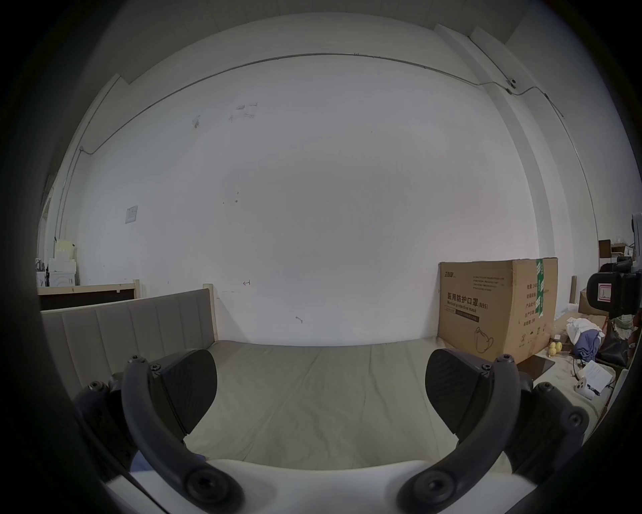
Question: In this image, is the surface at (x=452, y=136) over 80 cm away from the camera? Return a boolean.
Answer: true

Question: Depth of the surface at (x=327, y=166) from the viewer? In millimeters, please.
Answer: 1152 mm

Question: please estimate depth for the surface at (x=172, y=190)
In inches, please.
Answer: 46.5 in

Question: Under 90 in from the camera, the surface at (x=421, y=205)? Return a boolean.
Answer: true

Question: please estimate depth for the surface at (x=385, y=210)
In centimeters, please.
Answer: 112.9 cm

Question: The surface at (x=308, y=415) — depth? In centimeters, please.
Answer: 47.2 cm

